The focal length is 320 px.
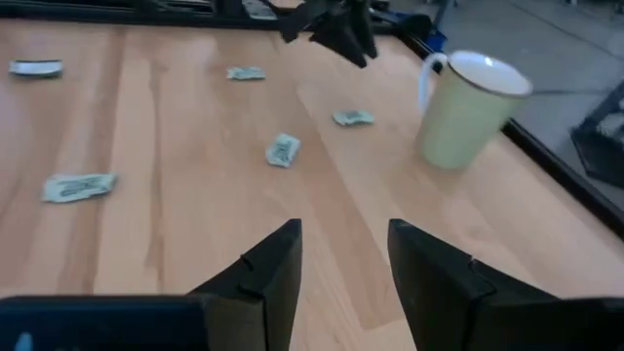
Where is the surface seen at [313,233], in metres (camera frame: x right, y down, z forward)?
(0.001, 0.052, 0.295)

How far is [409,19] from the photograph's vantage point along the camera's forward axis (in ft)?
2.25

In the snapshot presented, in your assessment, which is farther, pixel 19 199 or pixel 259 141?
pixel 259 141

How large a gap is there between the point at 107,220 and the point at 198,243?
0.08 metres

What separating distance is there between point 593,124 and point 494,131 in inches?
107.12

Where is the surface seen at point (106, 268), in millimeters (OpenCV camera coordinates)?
(-157, 70, 239)

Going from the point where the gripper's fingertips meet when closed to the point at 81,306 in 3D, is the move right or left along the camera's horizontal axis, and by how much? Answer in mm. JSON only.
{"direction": "left", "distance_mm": 37}

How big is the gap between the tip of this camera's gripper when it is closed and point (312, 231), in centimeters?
19.0

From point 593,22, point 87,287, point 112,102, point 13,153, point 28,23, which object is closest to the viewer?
point 87,287

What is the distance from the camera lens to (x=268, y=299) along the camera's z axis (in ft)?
0.20

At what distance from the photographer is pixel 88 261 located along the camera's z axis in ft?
0.79

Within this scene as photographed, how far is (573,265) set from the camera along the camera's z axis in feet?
1.06

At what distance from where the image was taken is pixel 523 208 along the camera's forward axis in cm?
37.4

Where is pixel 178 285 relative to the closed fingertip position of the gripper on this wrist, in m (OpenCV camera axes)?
(-0.113, 0.064, 0.131)

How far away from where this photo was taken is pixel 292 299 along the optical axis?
0.09m

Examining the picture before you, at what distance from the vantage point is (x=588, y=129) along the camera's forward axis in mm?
2296

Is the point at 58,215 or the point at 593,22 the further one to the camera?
the point at 593,22

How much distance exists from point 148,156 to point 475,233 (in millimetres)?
350

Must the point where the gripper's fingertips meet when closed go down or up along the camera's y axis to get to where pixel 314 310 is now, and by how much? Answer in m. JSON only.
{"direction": "down", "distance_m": 0.085}

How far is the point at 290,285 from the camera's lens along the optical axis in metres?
0.08

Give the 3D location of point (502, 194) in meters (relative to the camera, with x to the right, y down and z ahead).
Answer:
(0.232, 0.021, 0.384)

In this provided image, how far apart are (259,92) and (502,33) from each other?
3.93 metres

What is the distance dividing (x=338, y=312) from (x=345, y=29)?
0.31 meters

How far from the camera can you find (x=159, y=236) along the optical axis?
0.27m

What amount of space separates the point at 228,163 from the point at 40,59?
30.7cm

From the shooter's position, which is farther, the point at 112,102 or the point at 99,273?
the point at 112,102

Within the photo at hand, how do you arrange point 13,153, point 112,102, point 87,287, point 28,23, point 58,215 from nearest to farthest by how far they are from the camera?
1. point 87,287
2. point 58,215
3. point 13,153
4. point 112,102
5. point 28,23
